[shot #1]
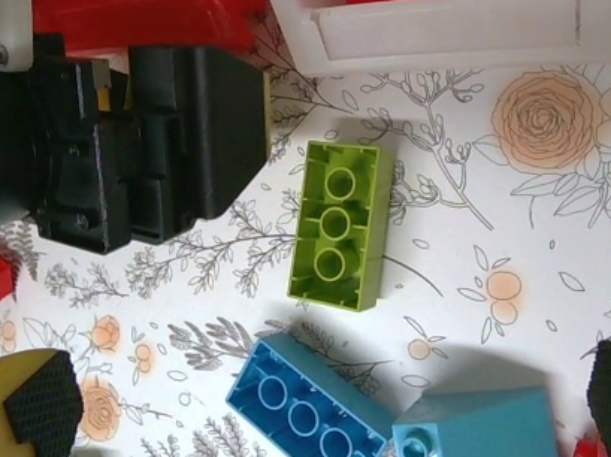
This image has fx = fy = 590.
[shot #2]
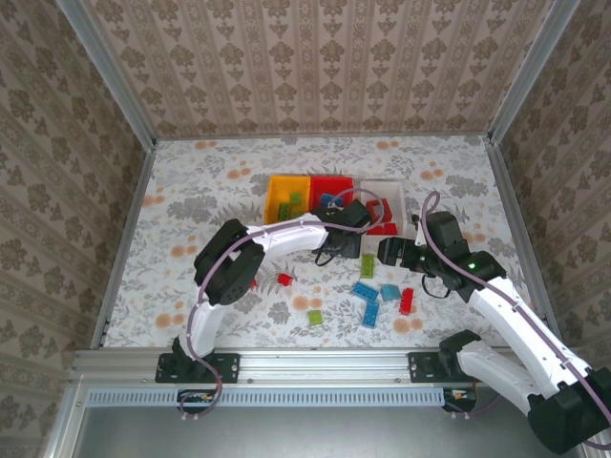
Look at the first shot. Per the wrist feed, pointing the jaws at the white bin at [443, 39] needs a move up.
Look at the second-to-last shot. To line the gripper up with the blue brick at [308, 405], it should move 8mm to the left and 119mm down.
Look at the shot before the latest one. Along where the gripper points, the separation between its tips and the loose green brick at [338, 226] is 131mm.
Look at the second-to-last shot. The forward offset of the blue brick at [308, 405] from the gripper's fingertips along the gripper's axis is 98mm.
